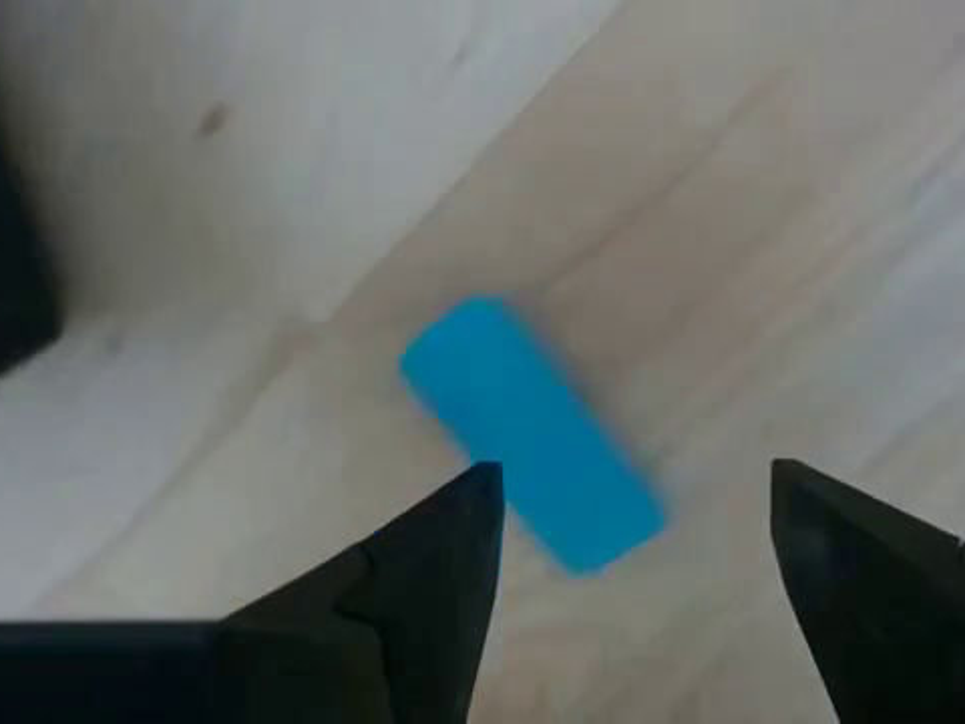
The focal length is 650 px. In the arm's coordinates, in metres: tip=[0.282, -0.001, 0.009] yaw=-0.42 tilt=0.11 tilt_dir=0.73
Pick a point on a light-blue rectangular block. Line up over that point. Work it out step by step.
Light-blue rectangular block: at (525, 435)
Where the gripper would land: (629, 473)
Offset right in the picture ≈ -0.018 m
Offset up in the picture ≈ 0.007 m
Picture right, in the arm's axes = (cos(yaw), sin(yaw)) = (cos(-0.42), sin(-0.42)) = (0.913, -0.408)
Picture up, in the arm's axes = (-sin(yaw), cos(yaw)) = (0.408, 0.913)
Move = offset right · picture right + offset up · picture up = -0.018 · (0.913, -0.408) + 0.007 · (0.408, 0.913) = (-0.014, 0.014) m
Target = tip + move = (0.282, -0.001) + (-0.014, 0.014) = (0.268, 0.013) m
Distance to move = √((-0.014)² + 0.014²) = 0.01980 m
Lined up already (within 0.02 m)? 0.01980 < 0.02, so yes
